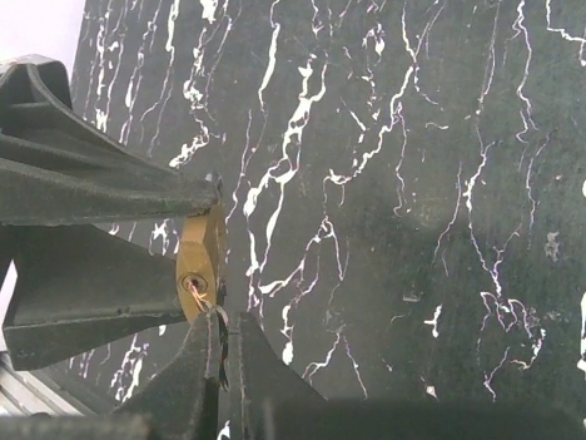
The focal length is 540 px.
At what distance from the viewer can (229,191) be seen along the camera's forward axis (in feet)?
1.322

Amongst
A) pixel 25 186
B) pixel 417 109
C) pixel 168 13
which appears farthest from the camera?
pixel 168 13

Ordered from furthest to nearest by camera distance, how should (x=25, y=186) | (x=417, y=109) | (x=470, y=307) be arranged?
(x=417, y=109), (x=470, y=307), (x=25, y=186)

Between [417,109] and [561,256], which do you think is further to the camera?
[417,109]

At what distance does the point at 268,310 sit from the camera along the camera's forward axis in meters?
0.356

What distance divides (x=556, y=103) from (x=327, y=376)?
18.2cm

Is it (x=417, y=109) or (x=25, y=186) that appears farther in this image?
(x=417, y=109)

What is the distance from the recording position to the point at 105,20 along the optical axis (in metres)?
0.594

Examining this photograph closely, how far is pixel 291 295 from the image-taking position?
1.133 feet

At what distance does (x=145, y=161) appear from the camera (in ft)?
0.596

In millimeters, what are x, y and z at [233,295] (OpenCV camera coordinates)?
(-43, 53, 381)

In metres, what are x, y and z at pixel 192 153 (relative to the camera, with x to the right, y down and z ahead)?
(-0.084, -0.054, 0.443)

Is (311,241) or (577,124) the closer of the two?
(577,124)

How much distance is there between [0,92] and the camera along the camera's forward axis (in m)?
0.192

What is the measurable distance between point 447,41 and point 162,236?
0.869 feet

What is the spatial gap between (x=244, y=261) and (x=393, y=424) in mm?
348

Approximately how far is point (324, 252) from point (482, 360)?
0.111 meters

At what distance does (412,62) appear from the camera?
31.7 centimetres

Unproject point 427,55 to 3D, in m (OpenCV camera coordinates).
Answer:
(0.072, -0.089, 0.311)

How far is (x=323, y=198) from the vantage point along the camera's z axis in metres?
0.341

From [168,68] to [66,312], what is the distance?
1.164 ft

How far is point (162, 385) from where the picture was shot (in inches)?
3.52

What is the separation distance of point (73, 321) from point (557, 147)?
21.8cm
